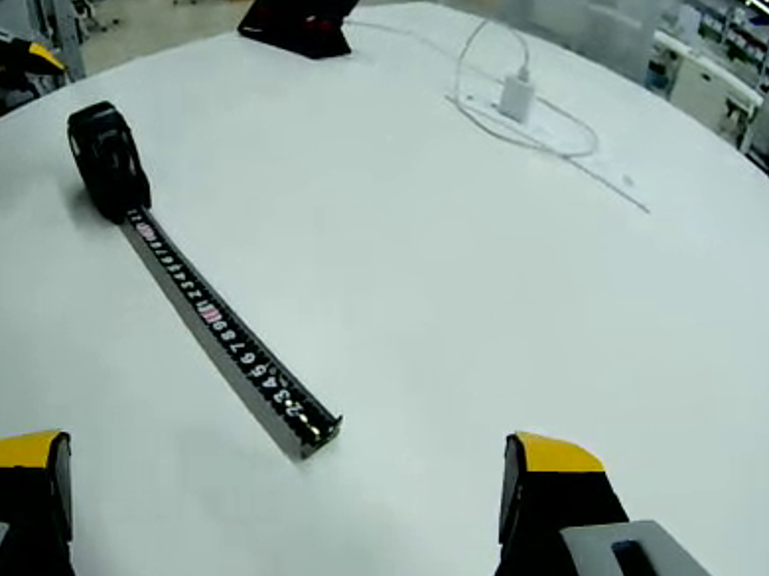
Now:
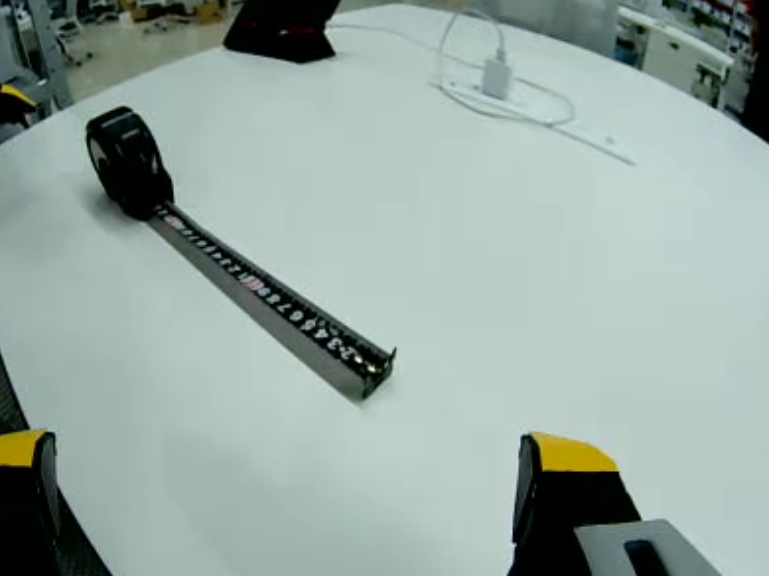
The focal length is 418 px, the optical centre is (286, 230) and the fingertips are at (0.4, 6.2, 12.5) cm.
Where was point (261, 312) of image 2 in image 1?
[214, 348]
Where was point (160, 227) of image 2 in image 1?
[131, 235]
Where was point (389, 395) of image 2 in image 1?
[332, 455]
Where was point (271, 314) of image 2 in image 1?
[222, 353]
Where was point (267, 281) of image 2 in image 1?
[225, 313]
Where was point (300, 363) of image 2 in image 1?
[246, 411]
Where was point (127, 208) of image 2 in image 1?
[102, 208]
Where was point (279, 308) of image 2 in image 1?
[231, 347]
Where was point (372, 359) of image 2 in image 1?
[318, 420]
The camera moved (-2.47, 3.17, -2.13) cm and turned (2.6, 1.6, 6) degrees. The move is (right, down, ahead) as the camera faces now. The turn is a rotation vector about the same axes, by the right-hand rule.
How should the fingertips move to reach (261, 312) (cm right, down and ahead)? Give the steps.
In image 1: (214, 348)
Lens distortion: small
With the camera's turn undone = (214, 348) rotated by (-2.6, -1.6, -6) degrees = (215, 377)
Disparity in y = 377 - 312 = 65 px
Pixels from centre = 377 - 230 = 147 px
Depth = (focal length × move down - pixels from centre × move ahead) / disparity = (418 × 3.17 - 147 × (-2.13)) / 65 = (1325.06 - (-313.11)) / 65 = 1638.17 / 65 = 25.2 cm
Right of the camera = (x - centre x) × depth / focal length = (261 - 286) × 25.2 / 418 = -1.5 cm
Down from the camera = (y - centre y) × depth / focal length = (312 - 230) × 25.2 / 418 = 4.9 cm
From the fingertips = (right, down, depth) - fingertips = (-1.5, 4.9, 25.2) - (0.4, 6.2, 12.5) = (-1.9, -1.3, 12.7) cm
If I closed now, would that point be between the fingertips? no
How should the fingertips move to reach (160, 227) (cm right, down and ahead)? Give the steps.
In image 1: (131, 235)
Lens distortion: small
With the camera's turn undone = (131, 235) rotated by (-2.6, -1.6, -6) degrees = (120, 271)
Disparity in y = 271 - 227 = 44 px
Pixels from centre = 271 - 230 = 41 px
Depth = (focal length × move down - pixels from centre × move ahead) / disparity = (418 × 3.17 - 41 × (-2.13)) / 44 = (1325.06 - (-87.33)) / 44 = 1412.39 / 44 = 32.1 cm
Right of the camera ≈ -9.9 cm
Down from the camera ≈ -0.2 cm
From the fingertips = (right, down, depth) - fingertips = (-9.9, -0.2, 32.1) - (0.4, 6.2, 12.5) = (-10.3, -6.4, 19.6) cm
If I closed now, would that point be between the fingertips? no
